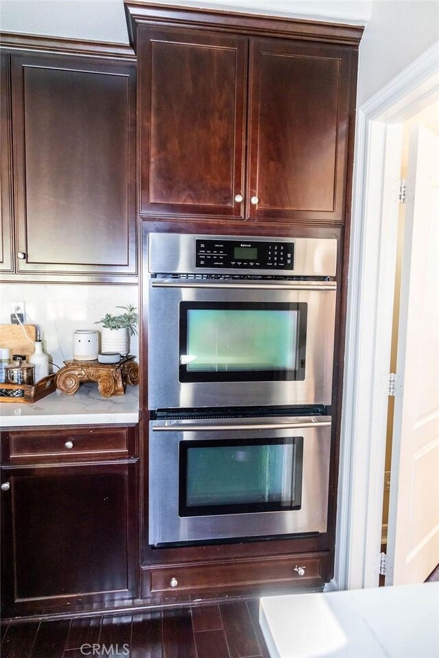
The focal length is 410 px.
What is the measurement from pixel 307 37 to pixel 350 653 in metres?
2.01

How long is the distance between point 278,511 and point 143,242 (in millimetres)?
1303

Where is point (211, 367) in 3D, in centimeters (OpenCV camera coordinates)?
(-3, 16, 172)

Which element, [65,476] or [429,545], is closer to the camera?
[65,476]

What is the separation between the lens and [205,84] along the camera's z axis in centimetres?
164

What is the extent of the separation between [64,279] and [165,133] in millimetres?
808

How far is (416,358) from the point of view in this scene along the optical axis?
1.73 meters

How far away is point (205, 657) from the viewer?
159 cm

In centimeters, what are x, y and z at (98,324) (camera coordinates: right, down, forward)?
(-67, -2, 229)

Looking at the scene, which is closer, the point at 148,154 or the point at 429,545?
the point at 148,154

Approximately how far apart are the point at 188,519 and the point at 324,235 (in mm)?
1349

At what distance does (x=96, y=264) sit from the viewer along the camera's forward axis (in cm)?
193

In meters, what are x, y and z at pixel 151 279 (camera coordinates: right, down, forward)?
(-0.27, -0.20, 1.65)

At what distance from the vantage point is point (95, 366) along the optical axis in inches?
76.2

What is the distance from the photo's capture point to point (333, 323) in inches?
70.4

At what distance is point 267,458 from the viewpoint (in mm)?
1803

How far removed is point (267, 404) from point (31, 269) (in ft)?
4.04

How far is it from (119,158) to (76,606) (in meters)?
1.96

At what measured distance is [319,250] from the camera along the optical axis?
175cm

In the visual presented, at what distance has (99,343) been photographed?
2.28 meters
